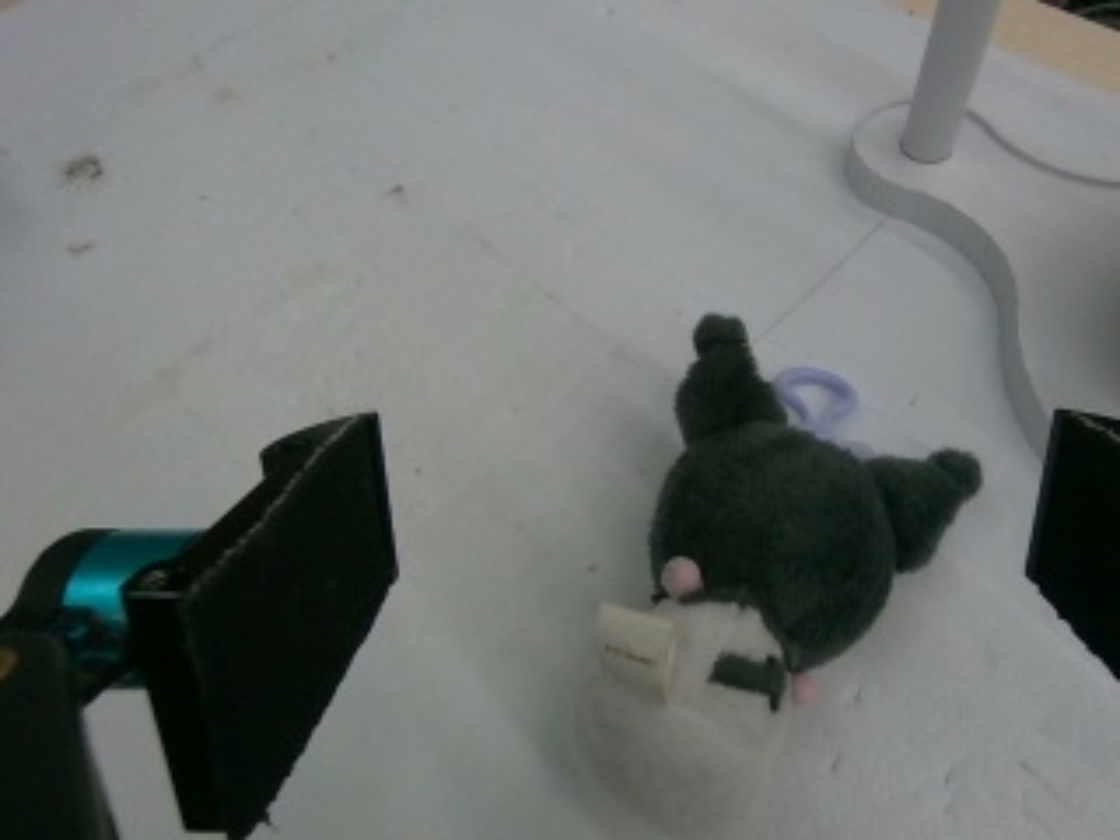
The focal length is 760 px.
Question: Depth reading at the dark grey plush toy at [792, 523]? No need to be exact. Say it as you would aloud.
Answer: eighteen centimetres

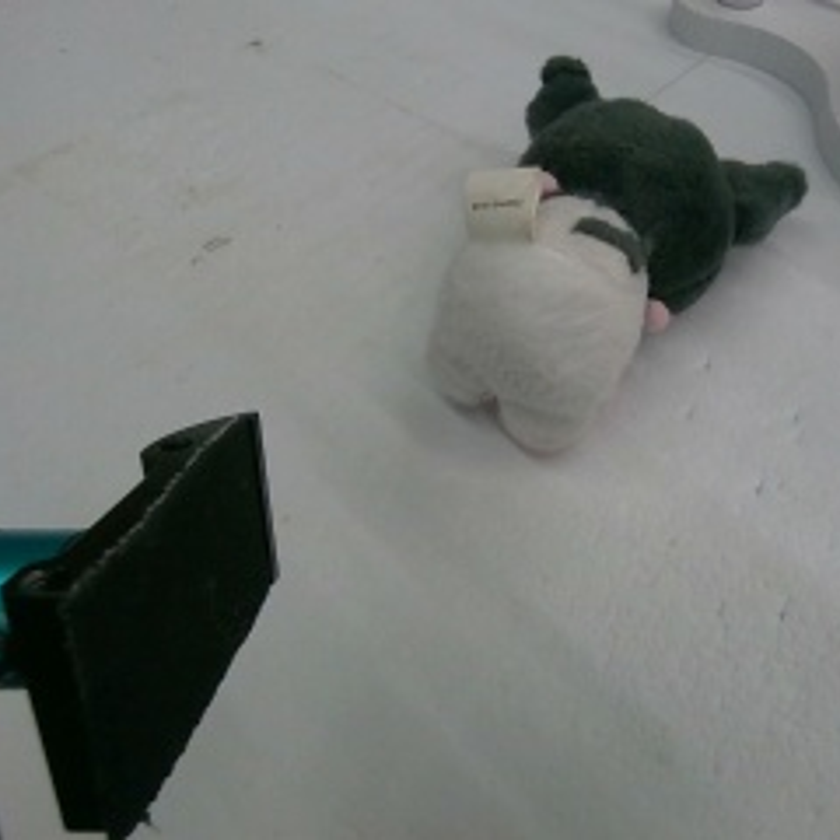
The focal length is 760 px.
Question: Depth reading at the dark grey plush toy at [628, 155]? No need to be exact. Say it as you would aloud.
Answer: nineteen centimetres

